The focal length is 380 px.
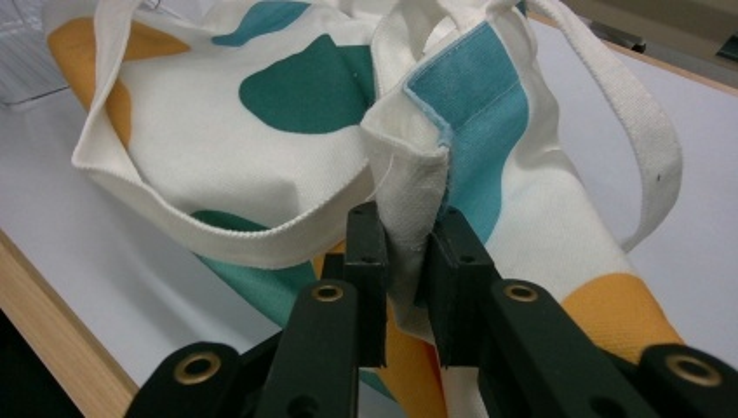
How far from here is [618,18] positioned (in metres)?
1.205

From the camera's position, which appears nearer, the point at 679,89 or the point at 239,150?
the point at 239,150

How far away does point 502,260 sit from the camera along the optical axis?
0.325 ft

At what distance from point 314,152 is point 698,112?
0.387 meters

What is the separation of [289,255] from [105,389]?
0.345 feet

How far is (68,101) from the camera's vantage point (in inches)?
9.94

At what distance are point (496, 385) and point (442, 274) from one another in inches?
0.90

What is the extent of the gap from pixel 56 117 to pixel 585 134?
37.6cm

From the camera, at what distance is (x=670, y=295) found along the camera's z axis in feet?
0.679

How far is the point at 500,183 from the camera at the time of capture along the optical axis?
0.112 metres

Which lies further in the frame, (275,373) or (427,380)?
(427,380)

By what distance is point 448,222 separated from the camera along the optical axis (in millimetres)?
91

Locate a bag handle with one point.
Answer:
(634, 114)

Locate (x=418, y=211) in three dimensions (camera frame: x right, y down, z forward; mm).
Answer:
(12, 1, 89)

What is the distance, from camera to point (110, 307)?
0.169 meters

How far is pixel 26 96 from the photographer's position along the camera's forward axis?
25.0 centimetres

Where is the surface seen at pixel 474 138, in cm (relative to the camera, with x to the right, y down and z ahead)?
(2.7, -1.8, 9.6)

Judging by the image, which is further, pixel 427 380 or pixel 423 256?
pixel 427 380
